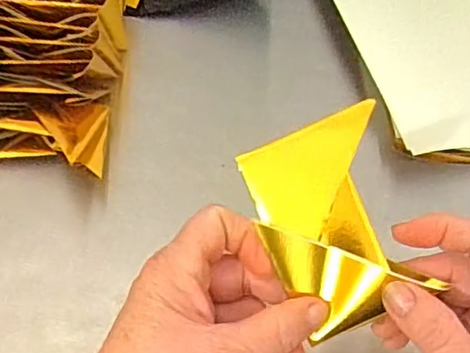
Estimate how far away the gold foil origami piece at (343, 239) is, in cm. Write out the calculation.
Endpoints: (299, 129), (378, 317)
Physical size ≈ 9.9 cm
Apparent size = √((378 − 299)² + (317 − 129)²) = 204 px
Focal length ≈ 570 px
Depth = focal length × physical size / apparent size = 570 × 9.9 / 204 = 27.7 cm
